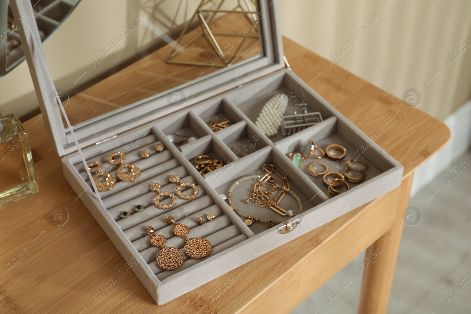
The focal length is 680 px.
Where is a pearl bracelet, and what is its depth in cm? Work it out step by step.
Location: (260, 219)
Endpoints: (227, 196), (296, 214)
Size in the image = √((296 - 227)² + (214 - 196)²) = 71 px
True size ≈ 7.4 cm
Distance = focal length · true size / size in the image = 680 · 7.4 / 71 = 70.9 cm
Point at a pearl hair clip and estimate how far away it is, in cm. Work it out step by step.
Location: (272, 115)
Endpoints: (263, 132), (282, 94)
Size in the image = √((282 - 263)² + (132 - 94)²) = 42 px
True size ≈ 5.1 cm
Distance = focal length · true size / size in the image = 680 · 5.1 / 42 = 82.6 cm
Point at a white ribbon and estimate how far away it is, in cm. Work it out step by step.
Location: (66, 117)
Endpoints: (29, 28), (101, 203)
Size in the image = √((101 - 29)² + (203 - 28)²) = 189 px
True size ≈ 18.8 cm
Distance = focal length · true size / size in the image = 680 · 18.8 / 189 = 67.6 cm
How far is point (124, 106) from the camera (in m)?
0.764
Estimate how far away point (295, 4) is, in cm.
100.4
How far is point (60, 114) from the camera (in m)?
0.710
